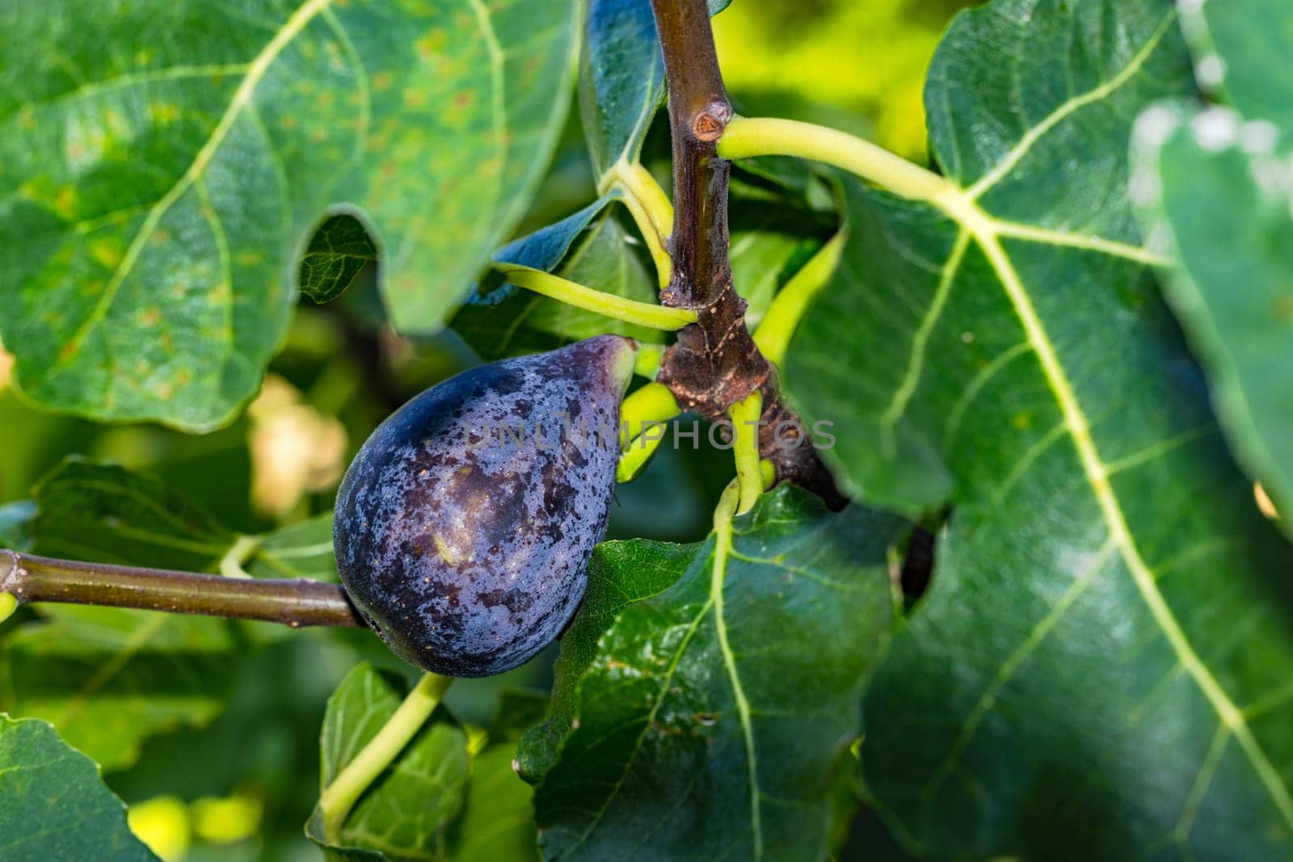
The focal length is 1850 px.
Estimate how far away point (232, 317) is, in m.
0.26
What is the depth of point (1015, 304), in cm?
27.9
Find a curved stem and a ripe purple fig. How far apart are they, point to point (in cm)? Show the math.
Curved stem: at (834, 153), depth ≈ 27.2 cm
Ripe purple fig: at (484, 508), depth ≈ 28.5 cm
Difference in the image plane ≈ 7.5 cm
Depth difference = 28.5 - 27.2 = 1.3 cm
Distance = √(difference in the image plane² + depth difference²) = √(7.5² + 1.3²) = 7.6 cm
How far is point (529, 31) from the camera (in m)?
0.25
